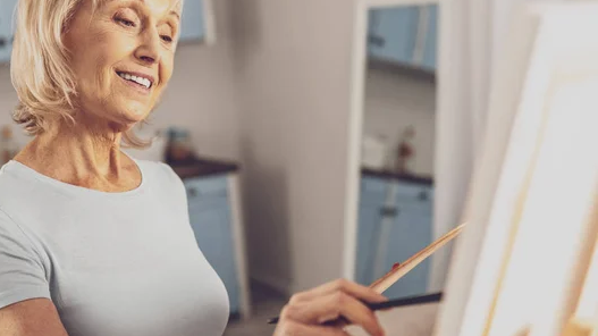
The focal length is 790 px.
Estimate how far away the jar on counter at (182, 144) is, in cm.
330.7
